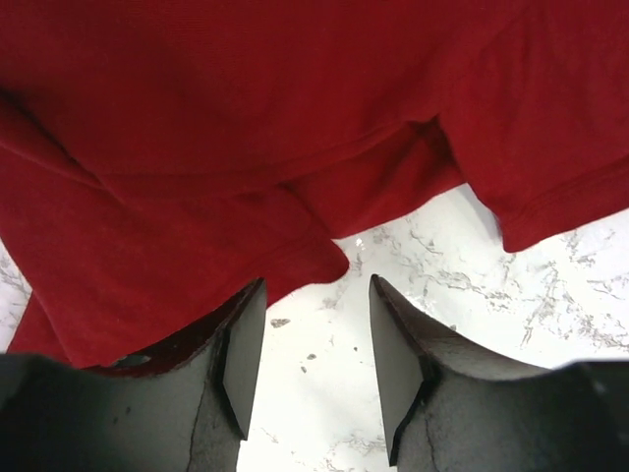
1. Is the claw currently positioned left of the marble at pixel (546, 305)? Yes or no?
Yes
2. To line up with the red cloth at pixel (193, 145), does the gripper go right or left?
Left
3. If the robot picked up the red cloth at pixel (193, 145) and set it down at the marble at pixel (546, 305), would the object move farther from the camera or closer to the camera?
Farther
